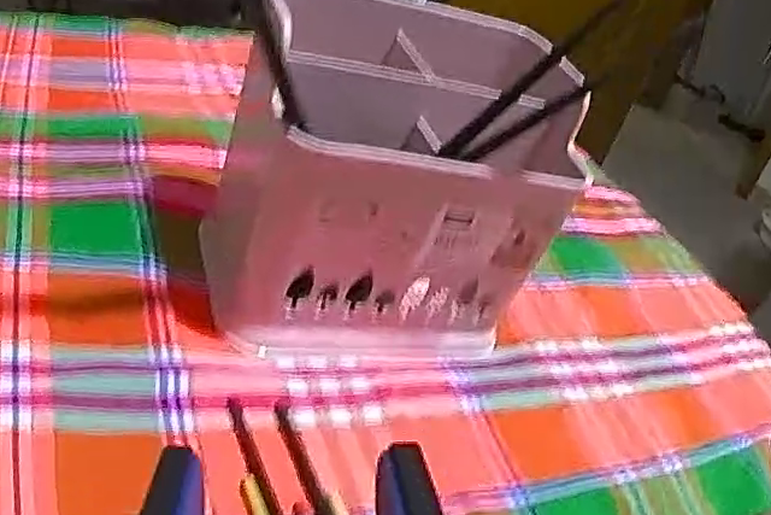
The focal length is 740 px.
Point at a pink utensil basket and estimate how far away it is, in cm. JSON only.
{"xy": [340, 233], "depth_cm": 29.7}
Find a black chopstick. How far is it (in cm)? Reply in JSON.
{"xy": [466, 135], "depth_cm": 28.5}
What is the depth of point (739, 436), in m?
0.359
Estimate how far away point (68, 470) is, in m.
0.254
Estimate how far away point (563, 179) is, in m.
0.302
